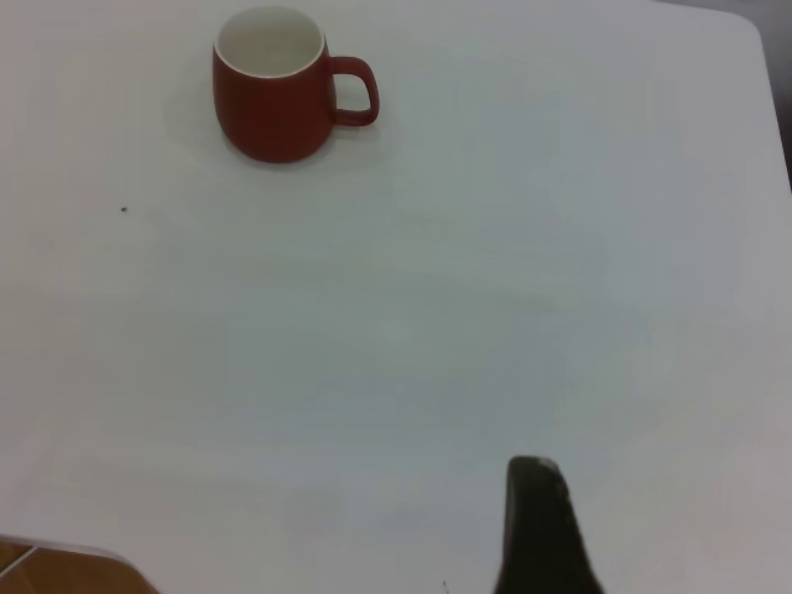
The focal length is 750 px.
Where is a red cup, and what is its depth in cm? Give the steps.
Pixel: (270, 93)
Edge pixels: (216, 115), (329, 55)
Apparent size = √((329 − 216)² + (115 − 55)²) = 128 px
Physical size ≈ 9.2 cm
Distance = focal length × physical size / apparent size = 750 × 9.2 / 128 = 53.9 cm
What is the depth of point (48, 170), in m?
0.550
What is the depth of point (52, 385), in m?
0.465
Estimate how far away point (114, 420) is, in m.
0.455
